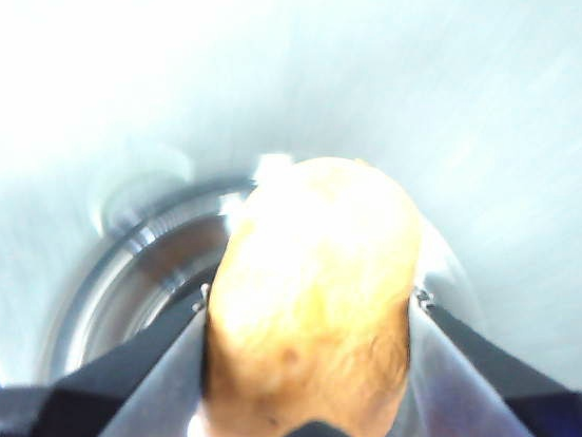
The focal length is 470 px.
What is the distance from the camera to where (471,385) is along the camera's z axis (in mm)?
107

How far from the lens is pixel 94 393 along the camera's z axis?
90 mm

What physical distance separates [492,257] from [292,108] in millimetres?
236

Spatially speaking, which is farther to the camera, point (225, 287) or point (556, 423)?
point (225, 287)

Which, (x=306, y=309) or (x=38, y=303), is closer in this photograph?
(x=306, y=309)

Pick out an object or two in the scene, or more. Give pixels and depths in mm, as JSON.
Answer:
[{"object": "potato", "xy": [311, 284], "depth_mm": 122}]

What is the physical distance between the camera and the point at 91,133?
46.4cm

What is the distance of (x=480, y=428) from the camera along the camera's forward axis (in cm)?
10.5

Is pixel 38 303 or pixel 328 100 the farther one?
pixel 328 100

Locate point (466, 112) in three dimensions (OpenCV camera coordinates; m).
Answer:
(0.175, -0.106, 0.467)

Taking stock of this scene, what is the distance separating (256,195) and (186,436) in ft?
0.23

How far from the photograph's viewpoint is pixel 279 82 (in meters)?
0.48

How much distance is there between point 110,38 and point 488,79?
396 millimetres

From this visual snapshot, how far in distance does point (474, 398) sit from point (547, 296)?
0.35m

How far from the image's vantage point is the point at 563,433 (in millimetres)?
79

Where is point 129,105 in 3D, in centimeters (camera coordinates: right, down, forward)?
(-16.0, -11.2, 47.6)

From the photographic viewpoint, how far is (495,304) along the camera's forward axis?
0.40 metres

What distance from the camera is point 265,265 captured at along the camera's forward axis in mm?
127
